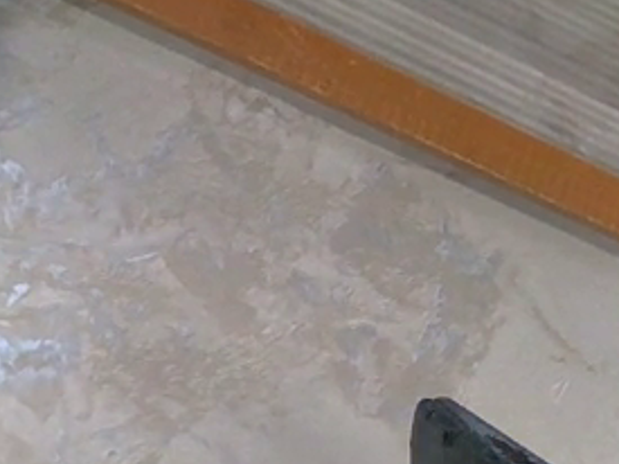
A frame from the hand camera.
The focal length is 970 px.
Prompt: Pixel <12, 12> — depth? (in cm)
Response: 31.8

Prompt: For this image, determine the depth of pixel <509, 338>. (in cm)
Response: 36.8

Prompt: What's the z-distance of pixel <316, 5> from the camera? (in cm)
Response: 35.3

